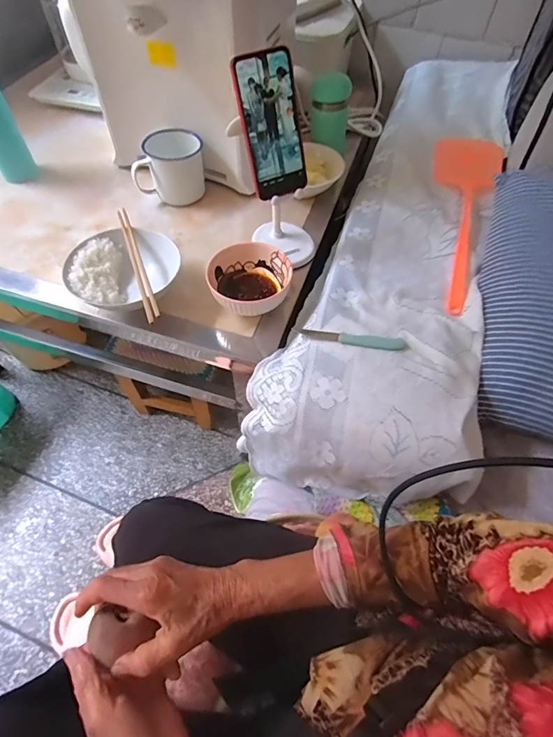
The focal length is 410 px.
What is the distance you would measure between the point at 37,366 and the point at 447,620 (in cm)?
115.3

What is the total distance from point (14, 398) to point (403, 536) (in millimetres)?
1090

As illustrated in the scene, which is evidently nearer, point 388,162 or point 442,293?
point 442,293

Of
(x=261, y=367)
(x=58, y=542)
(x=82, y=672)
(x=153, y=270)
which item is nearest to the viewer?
(x=82, y=672)

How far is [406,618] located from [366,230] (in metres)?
0.555

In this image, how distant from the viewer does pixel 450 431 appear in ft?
1.518

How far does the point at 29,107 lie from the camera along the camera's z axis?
87.5 cm

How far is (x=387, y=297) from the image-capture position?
581 mm

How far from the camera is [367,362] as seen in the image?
19.86 inches

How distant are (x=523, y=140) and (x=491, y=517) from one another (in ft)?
2.262

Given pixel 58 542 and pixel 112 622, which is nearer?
pixel 112 622

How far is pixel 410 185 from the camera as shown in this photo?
29.74 inches

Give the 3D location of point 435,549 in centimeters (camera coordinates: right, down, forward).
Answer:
(14.0, 15.9, 35.6)

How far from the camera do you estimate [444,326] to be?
1.825 ft

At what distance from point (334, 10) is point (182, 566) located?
0.987 m

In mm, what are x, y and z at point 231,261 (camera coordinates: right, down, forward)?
(-66, -157, 594)

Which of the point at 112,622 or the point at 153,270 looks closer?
the point at 112,622

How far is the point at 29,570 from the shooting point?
0.859m

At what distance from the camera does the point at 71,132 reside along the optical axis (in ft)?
2.740

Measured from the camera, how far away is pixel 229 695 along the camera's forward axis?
44.1 centimetres

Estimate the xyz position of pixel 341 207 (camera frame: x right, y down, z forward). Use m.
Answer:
(0.149, -0.371, 0.936)

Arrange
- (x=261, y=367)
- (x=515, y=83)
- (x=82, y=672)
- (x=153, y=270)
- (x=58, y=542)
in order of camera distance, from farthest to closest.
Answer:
(x=58, y=542), (x=515, y=83), (x=153, y=270), (x=261, y=367), (x=82, y=672)

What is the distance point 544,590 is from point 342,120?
757 mm
